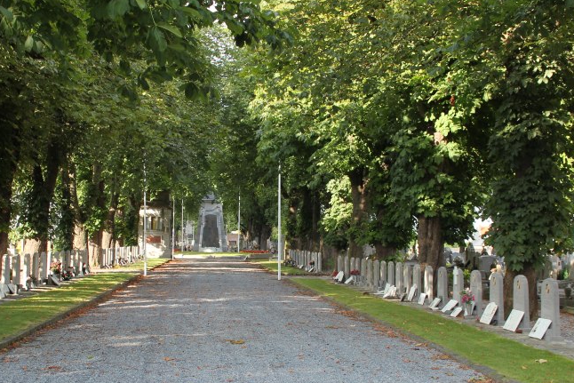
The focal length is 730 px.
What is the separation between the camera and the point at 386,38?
1483 cm

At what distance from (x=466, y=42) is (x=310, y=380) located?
6.47 meters

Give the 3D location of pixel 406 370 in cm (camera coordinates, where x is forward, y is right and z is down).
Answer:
(1003, 164, 245)

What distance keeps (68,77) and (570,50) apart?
377 inches

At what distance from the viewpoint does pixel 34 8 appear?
870cm

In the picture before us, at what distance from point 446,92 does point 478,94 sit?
1.05 metres

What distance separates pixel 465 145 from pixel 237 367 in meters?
12.2

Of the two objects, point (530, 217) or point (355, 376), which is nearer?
point (355, 376)

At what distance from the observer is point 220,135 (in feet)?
114

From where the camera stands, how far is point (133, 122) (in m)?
23.1

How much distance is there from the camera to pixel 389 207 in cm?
2649

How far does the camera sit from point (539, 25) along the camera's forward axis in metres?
13.0

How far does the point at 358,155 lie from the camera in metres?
27.1

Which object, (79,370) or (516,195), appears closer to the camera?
(79,370)

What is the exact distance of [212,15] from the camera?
789cm

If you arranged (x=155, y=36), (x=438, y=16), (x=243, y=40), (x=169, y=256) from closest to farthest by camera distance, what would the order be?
1. (x=155, y=36)
2. (x=243, y=40)
3. (x=438, y=16)
4. (x=169, y=256)

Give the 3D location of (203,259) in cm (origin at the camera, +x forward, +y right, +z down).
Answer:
(6873, -793, 646)

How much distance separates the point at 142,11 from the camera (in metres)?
6.95

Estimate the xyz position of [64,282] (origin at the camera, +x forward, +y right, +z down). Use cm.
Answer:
(2851, -880, 358)

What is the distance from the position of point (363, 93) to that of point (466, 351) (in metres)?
8.16

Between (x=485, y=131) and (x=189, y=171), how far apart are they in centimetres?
1325

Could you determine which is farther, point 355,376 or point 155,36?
point 355,376

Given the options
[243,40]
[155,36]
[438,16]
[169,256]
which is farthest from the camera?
[169,256]
